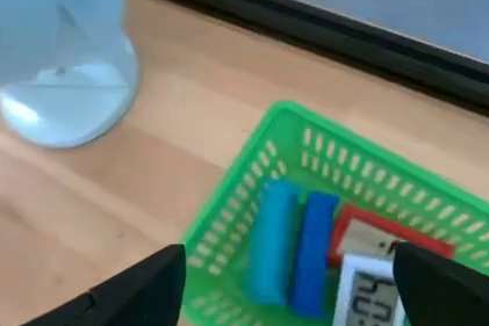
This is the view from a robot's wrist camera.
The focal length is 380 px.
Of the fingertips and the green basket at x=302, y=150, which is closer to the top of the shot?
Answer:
the green basket at x=302, y=150
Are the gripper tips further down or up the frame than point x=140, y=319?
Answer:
up
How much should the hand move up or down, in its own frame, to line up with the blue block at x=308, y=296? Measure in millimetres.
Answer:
down 56 millimetres
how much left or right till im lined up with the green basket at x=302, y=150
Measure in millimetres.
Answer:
right 13 millimetres
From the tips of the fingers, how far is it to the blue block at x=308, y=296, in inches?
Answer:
3.3 inches
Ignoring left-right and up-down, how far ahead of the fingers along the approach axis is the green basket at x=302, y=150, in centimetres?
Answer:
10.8 centimetres
